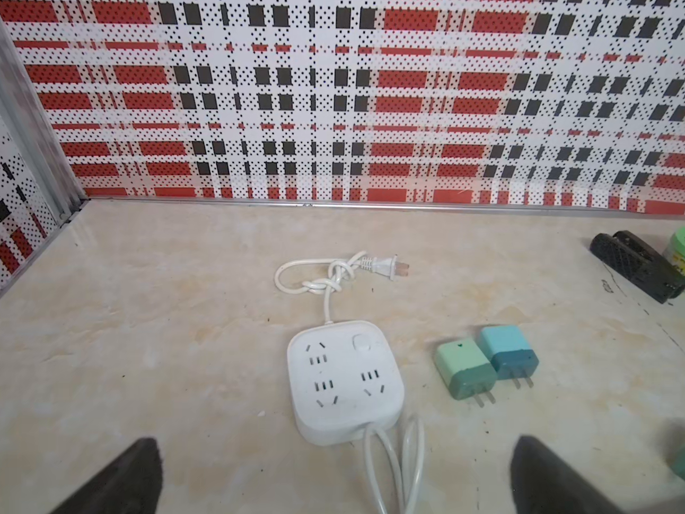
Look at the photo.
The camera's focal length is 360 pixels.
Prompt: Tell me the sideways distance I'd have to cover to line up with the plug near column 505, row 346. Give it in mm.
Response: Right: 171 mm

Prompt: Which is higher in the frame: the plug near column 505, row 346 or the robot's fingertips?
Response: The plug near column 505, row 346

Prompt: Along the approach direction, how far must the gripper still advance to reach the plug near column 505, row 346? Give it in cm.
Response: 21.4 cm

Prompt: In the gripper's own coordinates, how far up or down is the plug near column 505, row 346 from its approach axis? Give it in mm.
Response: Down: 145 mm

